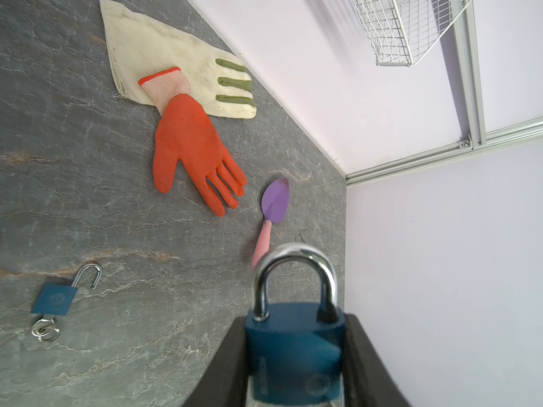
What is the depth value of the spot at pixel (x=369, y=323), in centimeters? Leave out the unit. 63.1
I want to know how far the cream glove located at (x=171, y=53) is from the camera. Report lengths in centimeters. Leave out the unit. 36.7
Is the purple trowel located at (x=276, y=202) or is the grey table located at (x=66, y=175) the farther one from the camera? purple trowel
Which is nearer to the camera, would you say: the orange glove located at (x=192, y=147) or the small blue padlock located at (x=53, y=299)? small blue padlock
